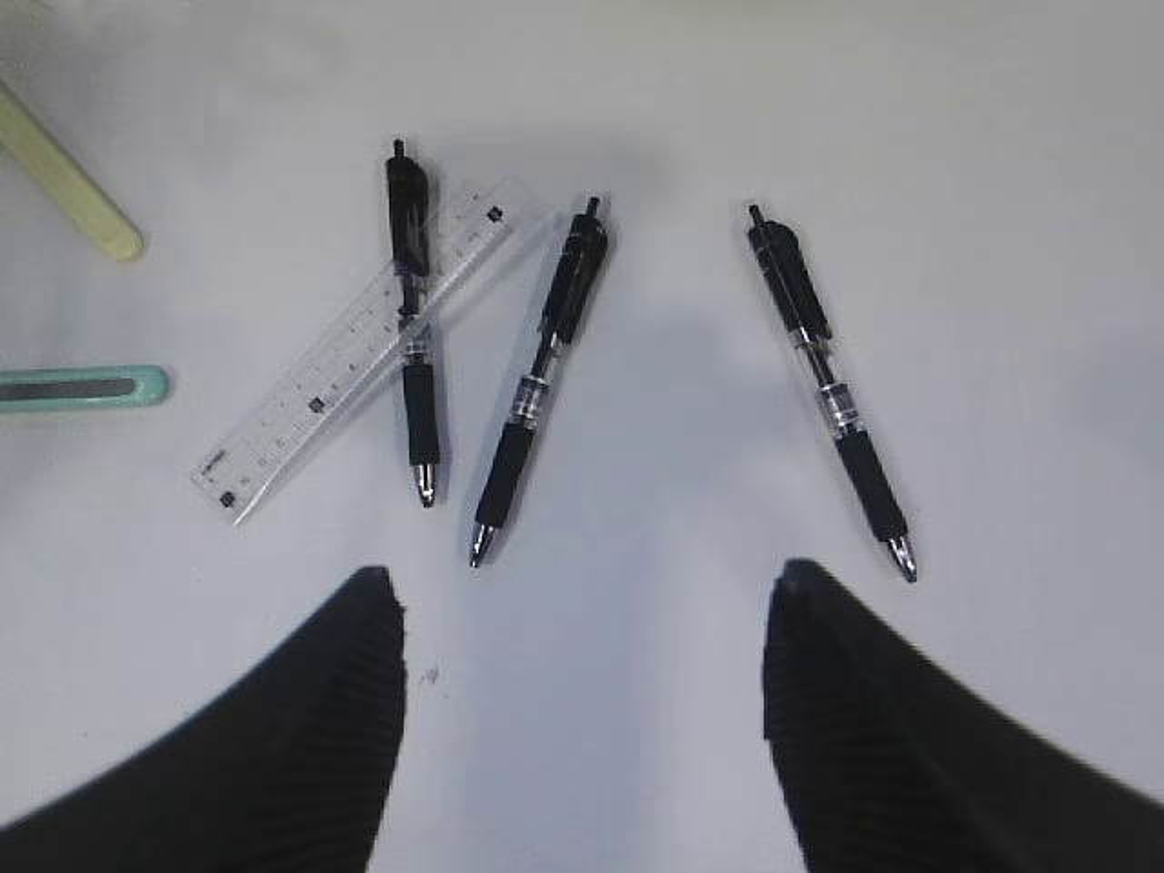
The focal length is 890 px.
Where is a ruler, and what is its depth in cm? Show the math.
Pixel: (482, 222)
Edges: (204, 492), (524, 187)
Apparent span = sqrt((524 - 204)**2 + (492 - 187)**2) = 442 px
Physical span ~ 17.3 cm
Depth = focal length * physical span / apparent span = 890 * 17.3 / 442 = 34.8 cm
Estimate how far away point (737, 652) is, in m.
0.316
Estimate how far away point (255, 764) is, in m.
0.073
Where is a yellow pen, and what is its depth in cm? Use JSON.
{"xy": [50, 164], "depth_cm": 37.1}
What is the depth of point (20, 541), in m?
0.353
